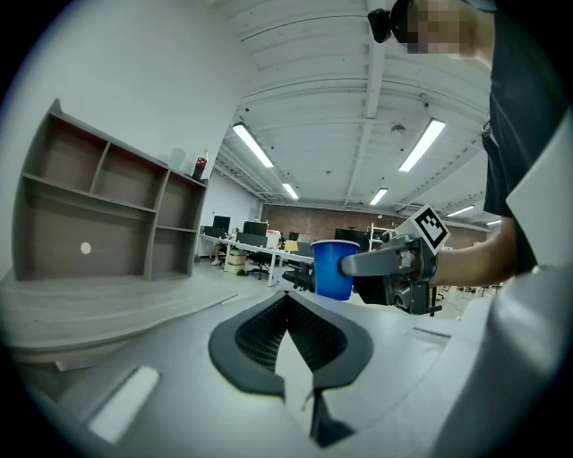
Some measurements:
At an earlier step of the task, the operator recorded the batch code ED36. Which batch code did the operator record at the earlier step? The operator recorded the batch code ED36.
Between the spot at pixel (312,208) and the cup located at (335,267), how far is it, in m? ~5.00m
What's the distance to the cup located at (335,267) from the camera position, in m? Depth: 0.17m.
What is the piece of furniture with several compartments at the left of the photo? A shelving unit
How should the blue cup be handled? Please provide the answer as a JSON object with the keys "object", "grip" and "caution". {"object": "blue cup", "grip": "hold gently by the sides", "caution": "keep upright and avoid squeezing the walls"}
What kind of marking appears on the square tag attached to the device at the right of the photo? The tag bears a black-and-white pattern of squares resembling a fiducial marker.
